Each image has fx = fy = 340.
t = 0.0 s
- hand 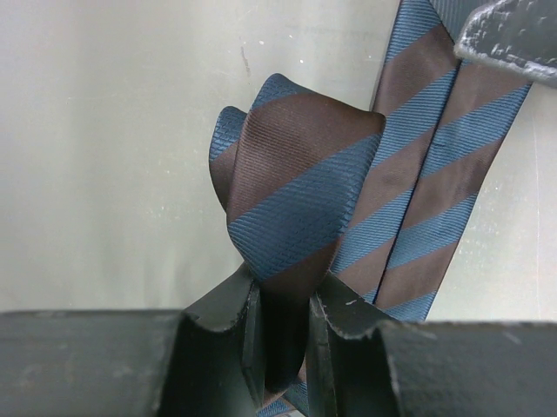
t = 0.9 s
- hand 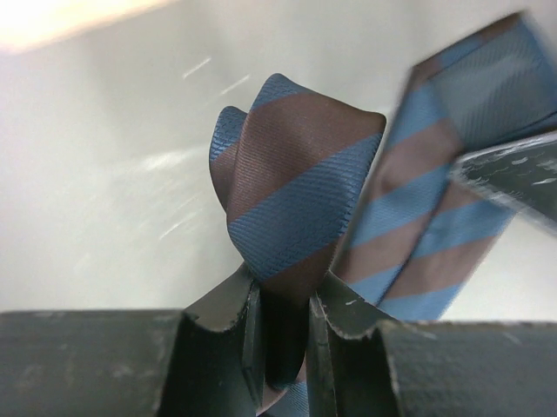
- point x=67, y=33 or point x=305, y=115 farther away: point x=67, y=33
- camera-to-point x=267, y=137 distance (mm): 88
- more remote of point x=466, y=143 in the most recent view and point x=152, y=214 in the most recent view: point x=152, y=214 in the most recent view
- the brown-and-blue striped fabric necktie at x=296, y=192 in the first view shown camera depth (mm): 83
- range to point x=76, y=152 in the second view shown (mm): 190
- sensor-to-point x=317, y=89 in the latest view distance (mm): 169
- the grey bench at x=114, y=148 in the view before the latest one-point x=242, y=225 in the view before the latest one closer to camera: point x=242, y=225 in the view before the latest one
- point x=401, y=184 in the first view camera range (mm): 185
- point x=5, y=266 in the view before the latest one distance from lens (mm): 208
